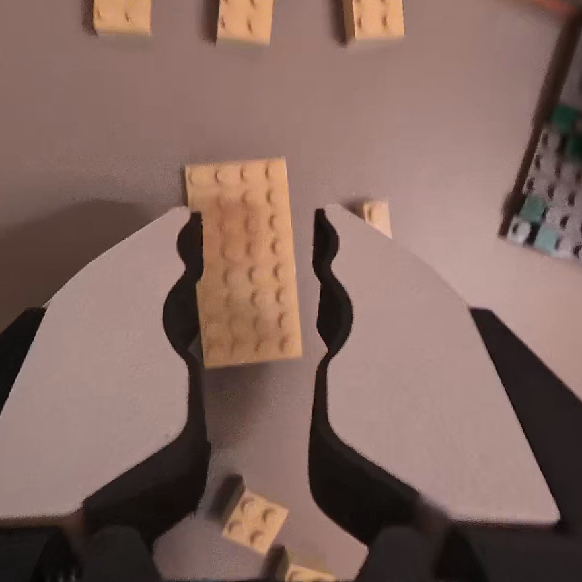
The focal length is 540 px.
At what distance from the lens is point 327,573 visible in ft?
0.615

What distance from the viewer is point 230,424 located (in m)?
0.182

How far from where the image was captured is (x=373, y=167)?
0.589 ft

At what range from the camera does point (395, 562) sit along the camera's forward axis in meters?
0.061

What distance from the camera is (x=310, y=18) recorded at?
169 millimetres

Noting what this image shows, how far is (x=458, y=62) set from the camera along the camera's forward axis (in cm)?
18.0

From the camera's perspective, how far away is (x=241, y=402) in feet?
0.595

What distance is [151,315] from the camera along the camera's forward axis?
9.2 cm
